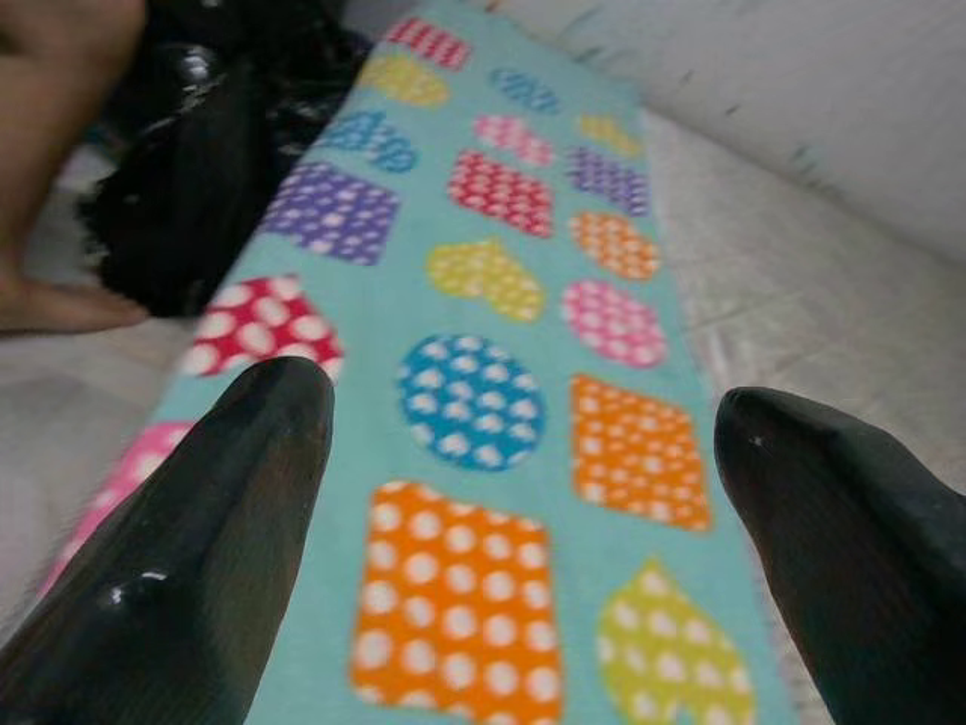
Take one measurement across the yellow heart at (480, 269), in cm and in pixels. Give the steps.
True size ≈ 12.3 cm
Edges: (434, 251), (544, 294)
Size in pixels = √((544 - 434)² + (294 - 251)²) = 118 px
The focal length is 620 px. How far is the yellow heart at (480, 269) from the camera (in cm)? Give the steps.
Depth = focal length · true size / size in pixels = 620 · 12.3 / 118 = 64.6 cm
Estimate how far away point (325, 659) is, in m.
0.332
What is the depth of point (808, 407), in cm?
8.6
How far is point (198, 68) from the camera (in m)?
0.965
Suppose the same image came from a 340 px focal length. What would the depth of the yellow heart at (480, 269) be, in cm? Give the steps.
Depth = focal length · true size / size in pixels = 340 · 12.3 / 118 = 35.4 cm
